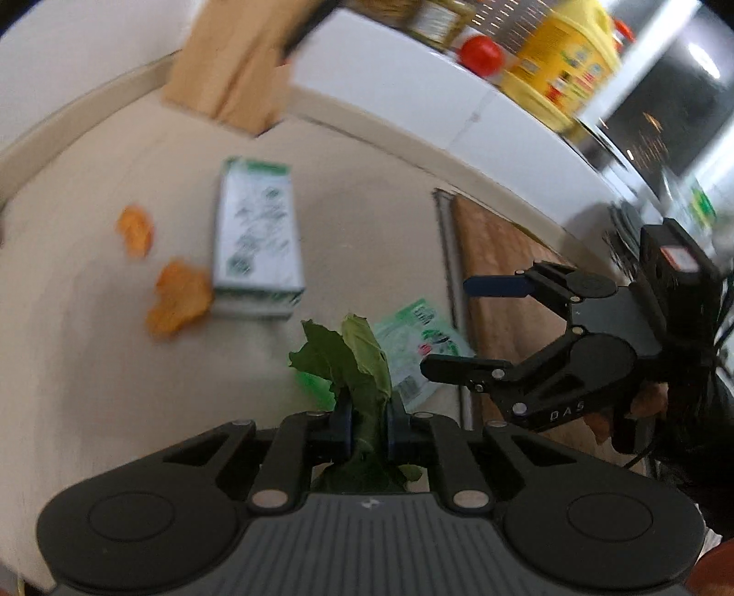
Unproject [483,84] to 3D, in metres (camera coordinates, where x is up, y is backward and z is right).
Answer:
(0.323, -0.377, 0.159)

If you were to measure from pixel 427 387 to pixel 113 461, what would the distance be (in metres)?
0.222

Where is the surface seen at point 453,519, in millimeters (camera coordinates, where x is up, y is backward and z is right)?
(-36, -52, 15)

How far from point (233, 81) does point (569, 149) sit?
49.0 cm

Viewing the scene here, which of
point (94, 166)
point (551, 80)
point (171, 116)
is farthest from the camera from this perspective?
point (551, 80)

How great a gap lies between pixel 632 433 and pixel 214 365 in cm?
31.2

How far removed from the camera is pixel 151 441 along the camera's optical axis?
0.150 m

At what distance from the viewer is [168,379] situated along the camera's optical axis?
6.83 inches

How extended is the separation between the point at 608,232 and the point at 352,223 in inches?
17.68

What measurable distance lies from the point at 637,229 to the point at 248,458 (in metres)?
0.597

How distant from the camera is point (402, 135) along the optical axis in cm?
44.1

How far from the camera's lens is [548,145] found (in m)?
0.432

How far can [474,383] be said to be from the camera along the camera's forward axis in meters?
0.189

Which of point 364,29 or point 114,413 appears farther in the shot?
point 364,29

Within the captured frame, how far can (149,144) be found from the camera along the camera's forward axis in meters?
0.265

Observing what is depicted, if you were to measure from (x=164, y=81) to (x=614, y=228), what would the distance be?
0.738 meters

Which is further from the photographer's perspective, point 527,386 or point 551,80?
point 551,80

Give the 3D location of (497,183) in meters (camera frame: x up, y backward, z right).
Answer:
(0.212, -0.495, 0.206)

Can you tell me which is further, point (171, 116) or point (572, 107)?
point (572, 107)

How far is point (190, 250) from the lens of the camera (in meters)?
0.228

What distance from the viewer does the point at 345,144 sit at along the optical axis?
0.424 meters

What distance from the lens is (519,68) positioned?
0.363 m

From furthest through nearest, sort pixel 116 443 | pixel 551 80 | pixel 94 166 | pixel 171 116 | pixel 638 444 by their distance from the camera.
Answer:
pixel 551 80, pixel 171 116, pixel 94 166, pixel 638 444, pixel 116 443
